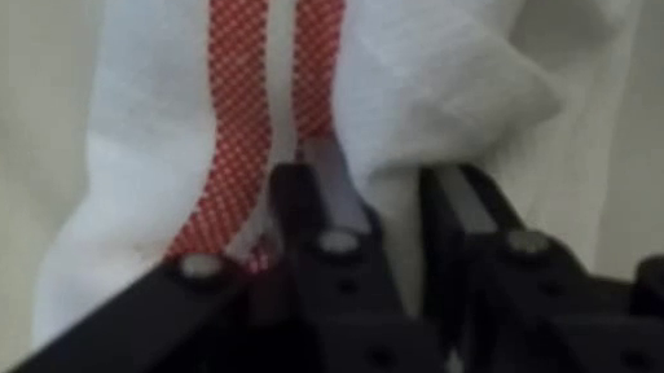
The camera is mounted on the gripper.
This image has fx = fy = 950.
Prompt: Which lies at a shorter distance from the camera: the point at x=566, y=206 or the point at x=546, y=0?
Response: point at x=546, y=0

Prompt: Of the two, the point at x=122, y=371 and the point at x=416, y=23, which is closest to the camera?
Response: point at x=122, y=371

Prompt: So how far away from us is the point at x=510, y=87 in this picture in cm? Digits only.
Response: 14.9

Prompt: does the camera sit more than 8.5cm from the point at x=149, y=77
Return a boolean.
Response: True

Prompt: What depth would a depth sensor at the camera report for the point at x=149, y=144 in cm? Digits only.
Response: 16.5

